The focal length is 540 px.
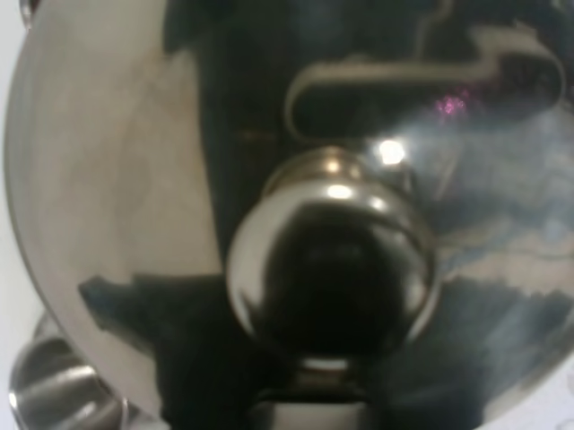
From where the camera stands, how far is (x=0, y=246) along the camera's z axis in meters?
0.270

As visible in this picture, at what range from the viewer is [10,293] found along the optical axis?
27.3 cm

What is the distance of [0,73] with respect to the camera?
25.9cm

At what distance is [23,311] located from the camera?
0.271 metres

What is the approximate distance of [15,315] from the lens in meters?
0.273

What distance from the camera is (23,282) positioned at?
269 mm

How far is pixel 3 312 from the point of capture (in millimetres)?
275

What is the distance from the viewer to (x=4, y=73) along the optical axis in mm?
256
